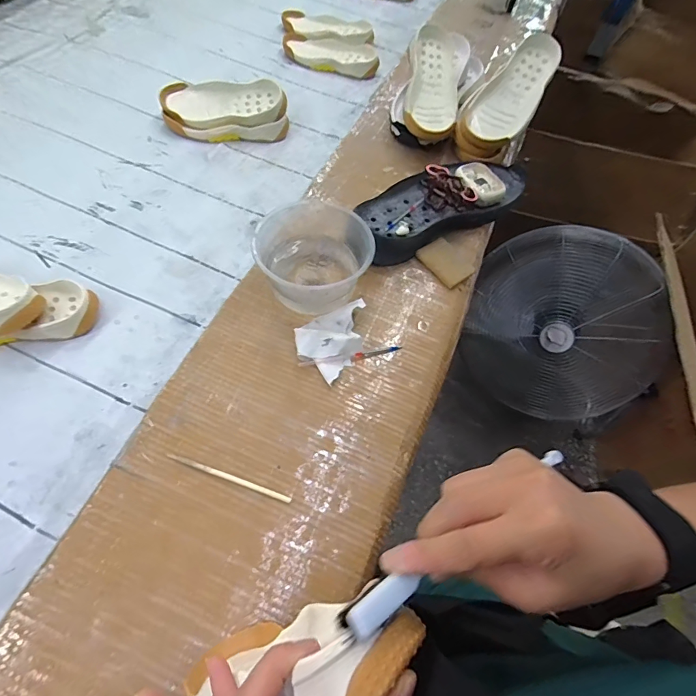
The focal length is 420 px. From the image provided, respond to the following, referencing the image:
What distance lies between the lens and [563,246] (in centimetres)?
102.6

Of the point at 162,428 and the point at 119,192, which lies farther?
the point at 119,192

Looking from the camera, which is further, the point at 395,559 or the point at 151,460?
the point at 151,460

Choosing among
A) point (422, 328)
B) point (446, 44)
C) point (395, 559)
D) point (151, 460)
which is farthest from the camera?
point (446, 44)

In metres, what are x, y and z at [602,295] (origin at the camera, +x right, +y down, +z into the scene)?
(0.628, -0.129, 1.031)

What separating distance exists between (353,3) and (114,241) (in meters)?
0.97

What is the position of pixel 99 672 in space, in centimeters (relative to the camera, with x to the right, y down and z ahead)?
(-19.3, 25.2, 32.4)

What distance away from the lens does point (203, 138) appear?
723 mm

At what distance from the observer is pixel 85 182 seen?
0.65 meters

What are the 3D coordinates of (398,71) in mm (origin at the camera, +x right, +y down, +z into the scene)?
(98, -540, 816)

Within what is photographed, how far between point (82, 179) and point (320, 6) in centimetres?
80.0

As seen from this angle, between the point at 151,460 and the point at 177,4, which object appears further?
the point at 177,4

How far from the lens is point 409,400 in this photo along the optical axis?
0.47m

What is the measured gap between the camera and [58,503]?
412 mm

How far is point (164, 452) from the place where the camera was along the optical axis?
0.41 m

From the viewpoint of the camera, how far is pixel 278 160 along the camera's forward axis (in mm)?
722

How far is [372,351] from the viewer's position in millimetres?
492

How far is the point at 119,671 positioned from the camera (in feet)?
1.07

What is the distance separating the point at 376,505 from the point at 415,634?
0.20 metres

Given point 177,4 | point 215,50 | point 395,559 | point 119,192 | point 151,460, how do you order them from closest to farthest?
point 395,559 → point 151,460 → point 119,192 → point 215,50 → point 177,4

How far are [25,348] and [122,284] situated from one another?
132 millimetres

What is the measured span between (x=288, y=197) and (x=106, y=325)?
339 mm

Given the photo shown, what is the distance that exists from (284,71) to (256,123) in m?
0.23
